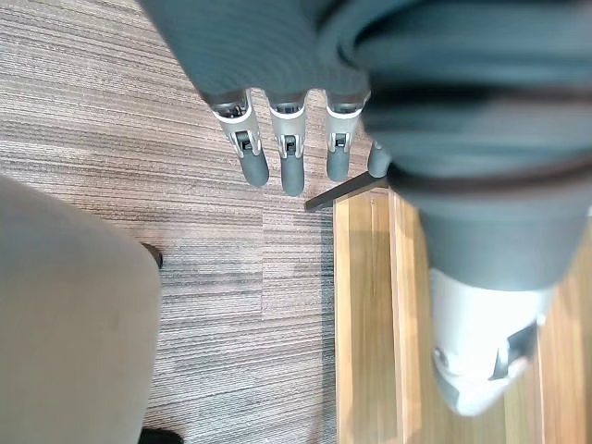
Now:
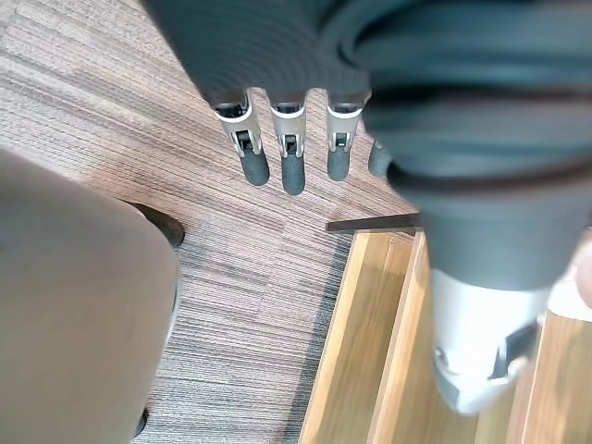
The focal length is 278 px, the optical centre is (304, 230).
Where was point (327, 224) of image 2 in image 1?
[305, 203]
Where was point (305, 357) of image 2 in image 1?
[322, 338]
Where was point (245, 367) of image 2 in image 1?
[265, 366]
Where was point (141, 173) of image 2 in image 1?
[97, 207]
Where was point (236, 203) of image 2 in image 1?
[205, 209]
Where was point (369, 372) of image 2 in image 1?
[386, 334]
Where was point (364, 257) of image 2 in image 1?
[350, 224]
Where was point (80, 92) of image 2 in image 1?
[5, 143]
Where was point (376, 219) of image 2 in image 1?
[348, 183]
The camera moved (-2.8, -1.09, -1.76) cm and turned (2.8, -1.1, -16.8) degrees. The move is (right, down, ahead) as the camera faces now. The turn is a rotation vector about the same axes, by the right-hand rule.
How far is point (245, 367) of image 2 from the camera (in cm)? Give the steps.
Same point in image 1: (265, 366)
Lens distortion: small
Without the rotation = (265, 366) rotated by (-2.8, 1.1, 16.8) degrees = (229, 366)
Parallax in x = 229 − 245 = -16 px
Pixels from centre = 229 − 304 = -75 px
Depth = (focal length × move right − pixels from centre × move ahead) ÷ parallax = (278 × (-2.8) − (-75) × (-1.76)) ÷ (-16) = (-778.4 − 132) ÷ (-16) = -910.4 ÷ (-16) = 56.9 cm
